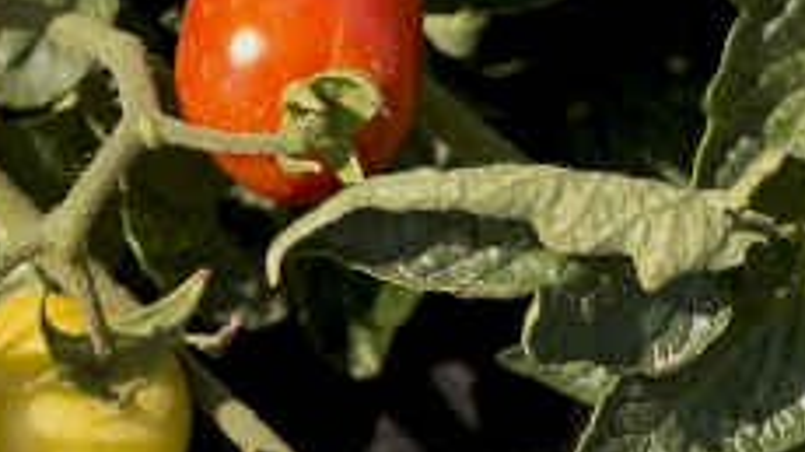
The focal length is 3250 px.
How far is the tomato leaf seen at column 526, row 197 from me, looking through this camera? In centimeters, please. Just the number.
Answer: 45.9
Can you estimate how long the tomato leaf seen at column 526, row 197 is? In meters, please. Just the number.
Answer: 0.063
